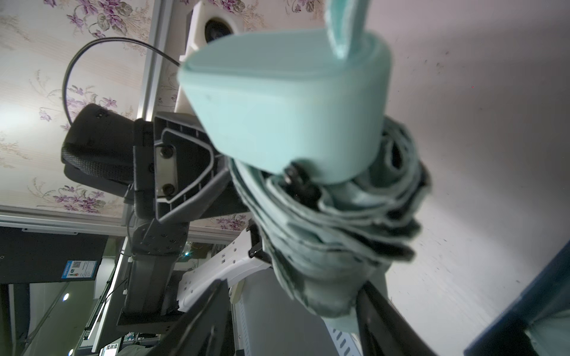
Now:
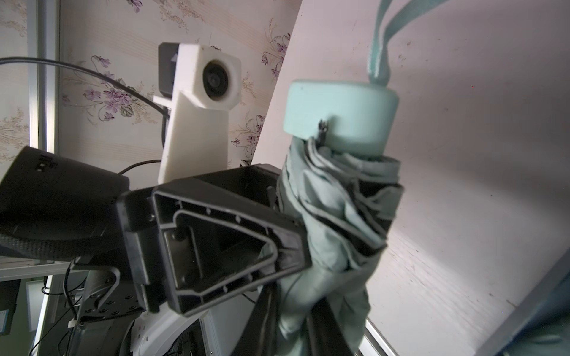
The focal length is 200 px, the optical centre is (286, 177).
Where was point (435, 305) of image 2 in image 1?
[461, 292]
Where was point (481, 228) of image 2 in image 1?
[511, 218]
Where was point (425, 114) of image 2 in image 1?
[460, 114]
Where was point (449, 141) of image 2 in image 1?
[482, 137]
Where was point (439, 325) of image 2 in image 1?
[464, 311]
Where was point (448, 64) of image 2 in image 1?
[486, 69]
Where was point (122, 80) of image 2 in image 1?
hidden
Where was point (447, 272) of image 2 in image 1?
[474, 260]
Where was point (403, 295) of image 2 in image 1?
[429, 283]
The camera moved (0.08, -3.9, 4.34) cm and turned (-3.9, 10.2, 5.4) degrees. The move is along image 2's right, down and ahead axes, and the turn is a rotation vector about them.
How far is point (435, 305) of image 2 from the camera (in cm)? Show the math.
Same point in image 1: (461, 292)
Lens distortion: small, but non-square pixels can throw off triangulation
Estimated depth ≈ 19.9 cm
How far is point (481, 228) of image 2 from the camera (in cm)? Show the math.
Same point in image 1: (511, 218)
Lens distortion: small
Corrected for the turn = (511, 218) rotated by (3.9, -10.2, -5.4) degrees = (444, 182)
Parallax in y = 182 - 228 = -46 px
Pixels from centre = 182 - 177 = 5 px
Depth = (focal length * move down - pixels from centre * move ahead) / parallax = (200 * (-3.9) - 5 * 4.34) / (-46) = (-780 - 21.7) / (-46) = -801.7 / (-46) = 17.4 cm
